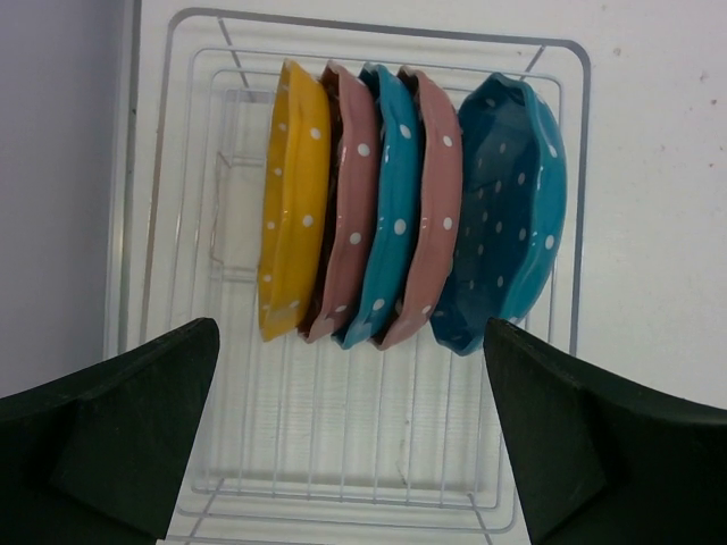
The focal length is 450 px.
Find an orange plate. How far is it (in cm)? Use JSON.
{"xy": [293, 204], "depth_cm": 22.4}
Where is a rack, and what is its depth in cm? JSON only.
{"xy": [577, 170], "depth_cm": 42.3}
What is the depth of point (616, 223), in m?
0.423
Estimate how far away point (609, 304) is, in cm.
42.1
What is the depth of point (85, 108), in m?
0.393
